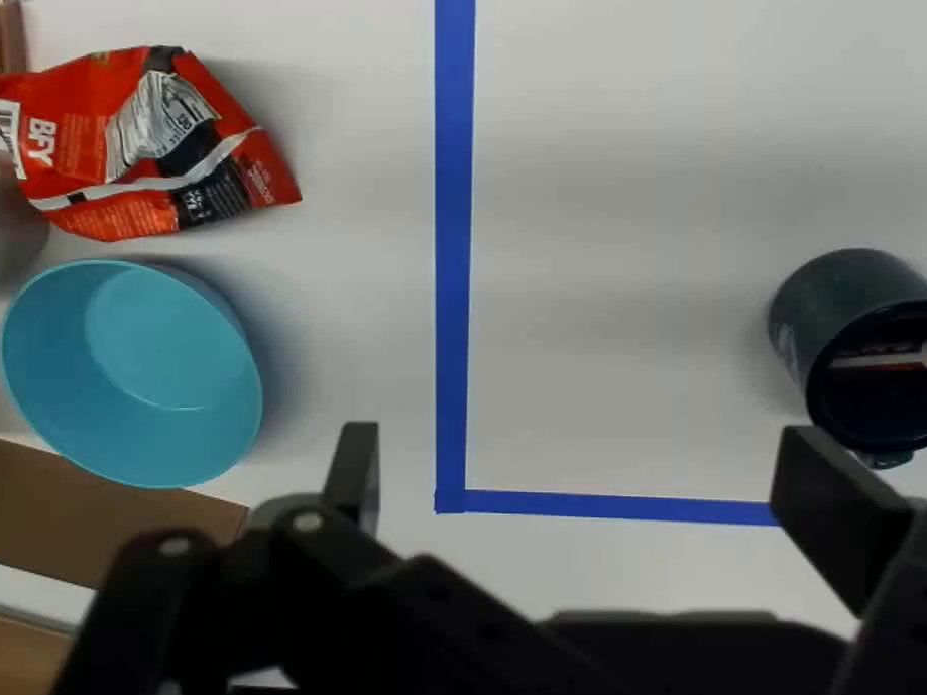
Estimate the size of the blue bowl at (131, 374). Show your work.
Real span ≈ 17.7 cm
Opposite edges: (0, 355), (263, 393)
Apparent span = √((263 - 0)² + (393 - 355)²) = 266 px
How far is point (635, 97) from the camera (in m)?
0.440
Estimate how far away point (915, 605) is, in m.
0.089
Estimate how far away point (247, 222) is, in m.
0.498
